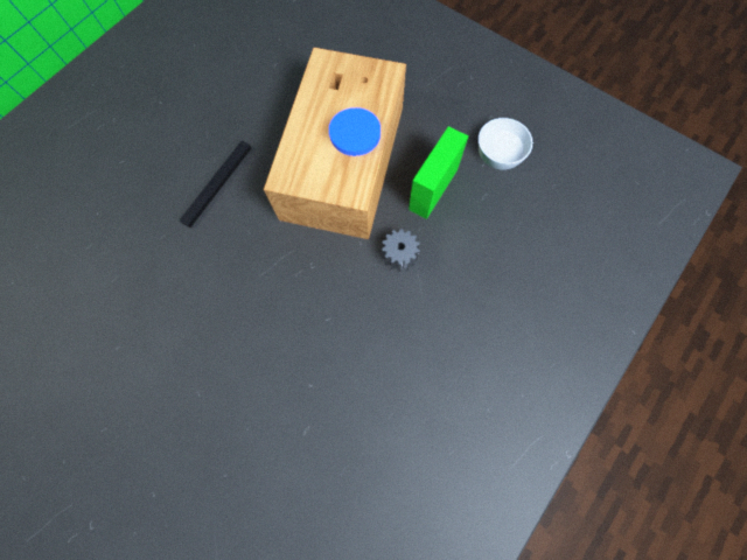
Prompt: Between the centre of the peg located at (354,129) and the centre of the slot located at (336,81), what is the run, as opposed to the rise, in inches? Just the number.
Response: 2.4

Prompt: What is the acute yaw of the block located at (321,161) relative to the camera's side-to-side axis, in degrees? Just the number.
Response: 77

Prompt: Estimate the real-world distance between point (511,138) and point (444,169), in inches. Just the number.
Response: 4.7

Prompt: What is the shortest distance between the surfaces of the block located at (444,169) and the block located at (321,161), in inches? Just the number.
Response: 1.2

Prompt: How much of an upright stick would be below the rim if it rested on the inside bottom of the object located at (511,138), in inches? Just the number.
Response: 0.5

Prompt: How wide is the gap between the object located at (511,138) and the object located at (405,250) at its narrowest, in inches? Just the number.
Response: 4.4

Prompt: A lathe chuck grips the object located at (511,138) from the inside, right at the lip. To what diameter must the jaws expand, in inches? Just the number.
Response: 2.0

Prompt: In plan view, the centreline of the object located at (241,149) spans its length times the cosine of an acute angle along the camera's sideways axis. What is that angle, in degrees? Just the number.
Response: 60

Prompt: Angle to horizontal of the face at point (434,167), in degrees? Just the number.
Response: 0

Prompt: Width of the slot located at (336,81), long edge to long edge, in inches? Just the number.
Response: 0.3

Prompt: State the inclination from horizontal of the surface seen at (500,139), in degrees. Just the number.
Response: 0

